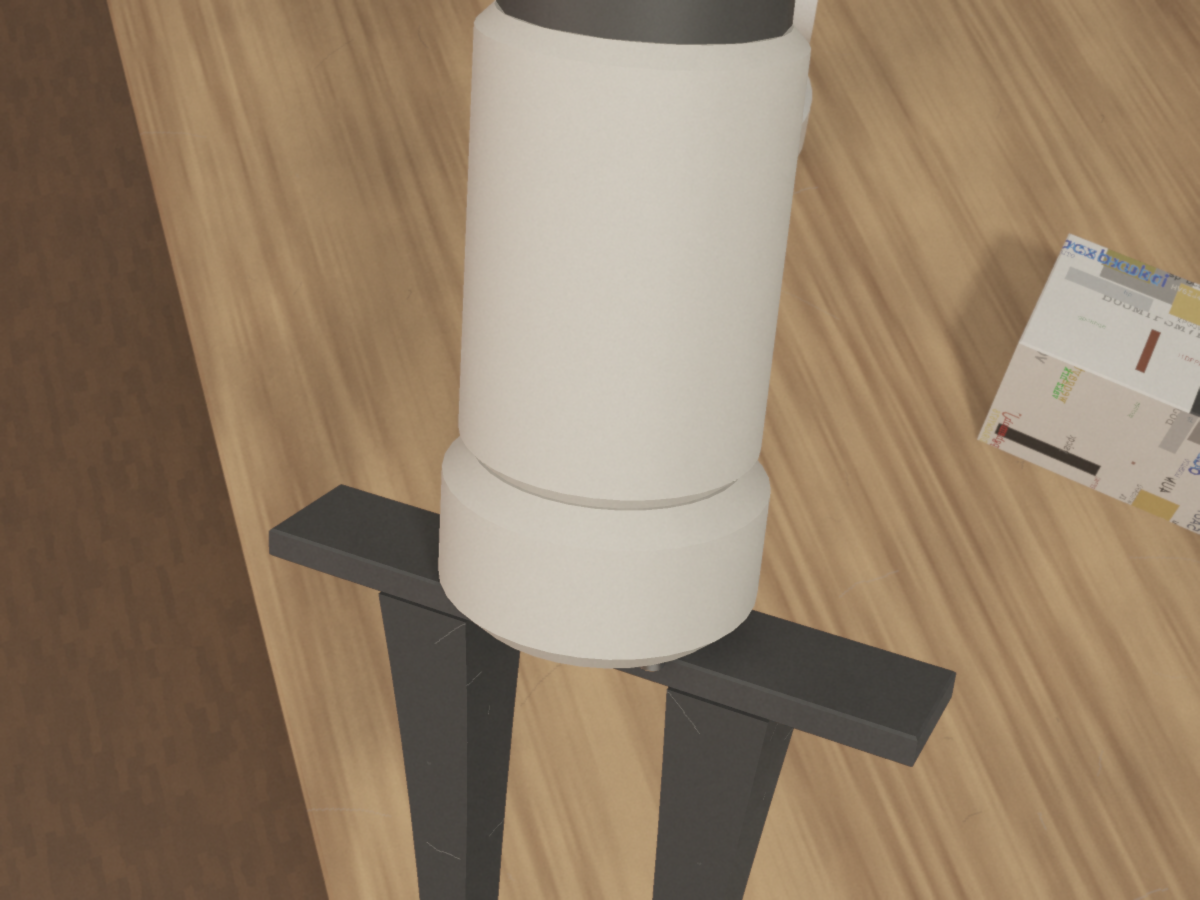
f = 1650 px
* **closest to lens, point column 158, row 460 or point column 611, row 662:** point column 611, row 662
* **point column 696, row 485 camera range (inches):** 10.4
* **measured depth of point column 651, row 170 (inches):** 9.4
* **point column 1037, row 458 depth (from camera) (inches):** 28.2
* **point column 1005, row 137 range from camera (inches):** 32.0
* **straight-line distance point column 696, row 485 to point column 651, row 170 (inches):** 2.1
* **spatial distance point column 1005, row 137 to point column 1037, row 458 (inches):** 7.3
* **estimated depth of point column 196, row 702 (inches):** 60.5
